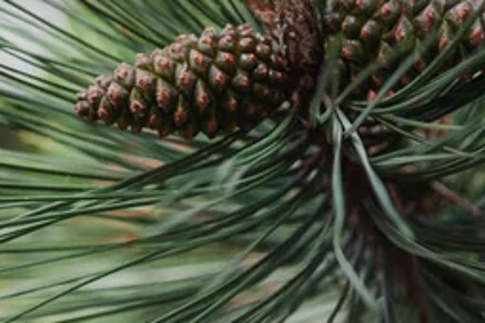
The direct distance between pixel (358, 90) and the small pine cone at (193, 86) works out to 0.05 m.
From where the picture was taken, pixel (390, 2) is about 0.39 m away.
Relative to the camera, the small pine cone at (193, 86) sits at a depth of 0.38 m.
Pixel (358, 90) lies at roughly 0.41 m from the camera.
